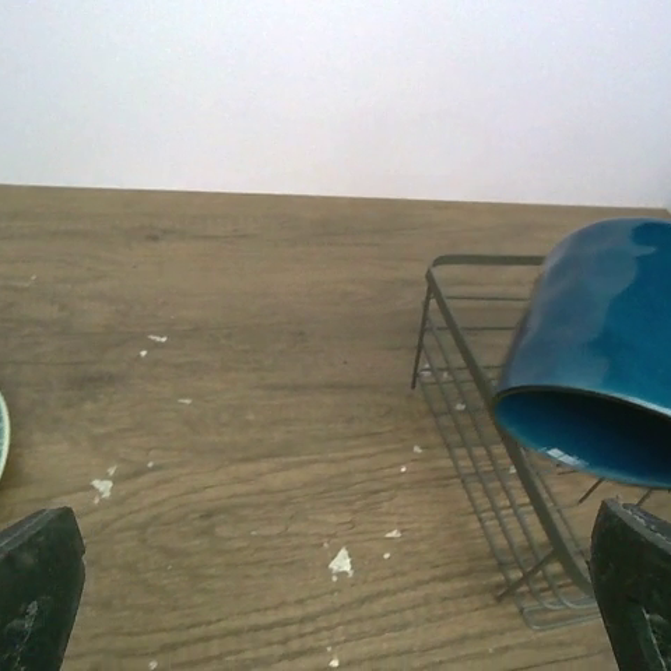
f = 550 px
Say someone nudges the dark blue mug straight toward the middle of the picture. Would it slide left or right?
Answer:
left
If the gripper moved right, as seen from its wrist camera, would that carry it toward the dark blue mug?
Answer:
yes
